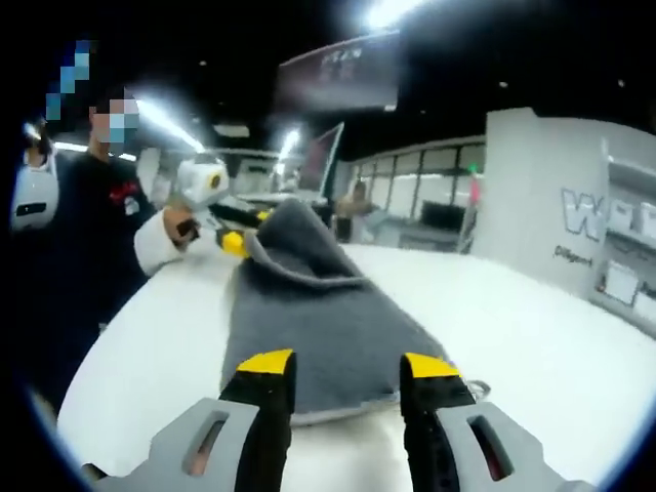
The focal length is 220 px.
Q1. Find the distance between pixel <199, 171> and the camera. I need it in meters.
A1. Roughly 0.26 m

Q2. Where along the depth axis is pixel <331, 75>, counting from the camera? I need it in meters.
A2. Roughly 0.57 m

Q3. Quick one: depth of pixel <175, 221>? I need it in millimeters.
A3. Roughly 285 mm

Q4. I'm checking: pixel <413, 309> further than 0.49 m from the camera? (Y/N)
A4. N

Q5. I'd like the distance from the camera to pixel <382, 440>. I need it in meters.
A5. Roughly 0.10 m

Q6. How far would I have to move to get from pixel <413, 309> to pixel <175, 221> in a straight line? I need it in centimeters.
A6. Roughly 41 cm

